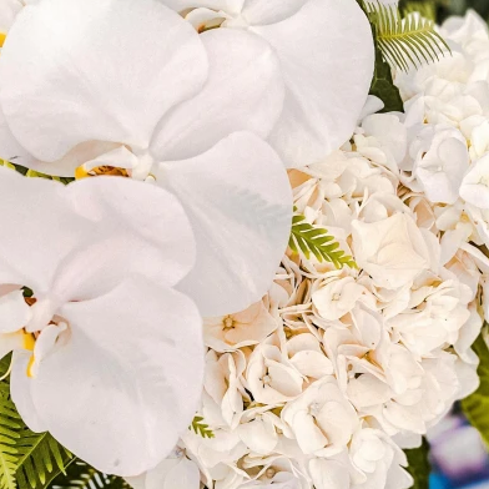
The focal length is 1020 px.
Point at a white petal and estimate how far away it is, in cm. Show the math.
Position in the image: (96, 71)
Opposite edges: (1, 99), (201, 44)
Size in the image = √((201 - 1)² + (99 - 44)²) = 207 px
True size ≈ 5.1 cm
Depth = focal length · true size / size in the image = 1020 · 5.1 / 207 = 25.1 cm
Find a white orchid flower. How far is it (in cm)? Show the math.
Position in the image: (154, 124)
Opposite edges: (21, 14), (288, 236)
Size in the image = √((288 - 21)² + (236 - 14)²) = 347 px
True size ≈ 8.8 cm
Depth = focal length · true size / size in the image = 1020 · 8.8 / 347 = 25.9 cm
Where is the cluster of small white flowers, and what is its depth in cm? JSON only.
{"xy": [324, 366], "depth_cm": 29.9}
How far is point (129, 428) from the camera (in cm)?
26.2
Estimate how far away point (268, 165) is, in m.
0.257
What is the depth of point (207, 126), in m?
0.262
